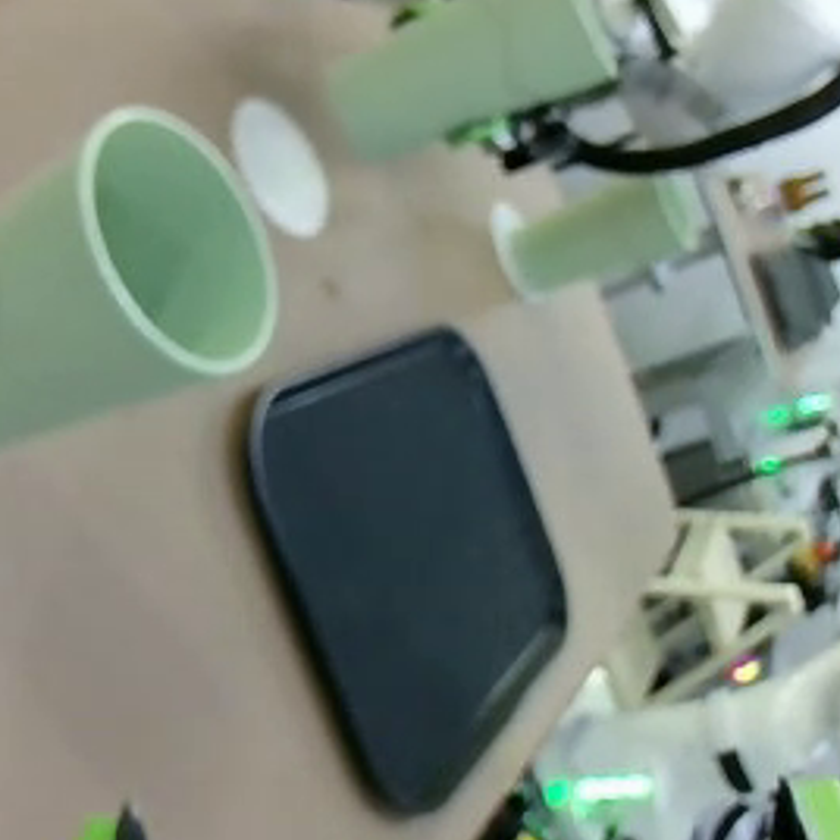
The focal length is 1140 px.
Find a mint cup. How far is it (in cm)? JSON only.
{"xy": [111, 286], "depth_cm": 30.9}
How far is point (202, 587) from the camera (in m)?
0.547
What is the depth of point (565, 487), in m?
0.983
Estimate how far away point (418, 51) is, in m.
0.732
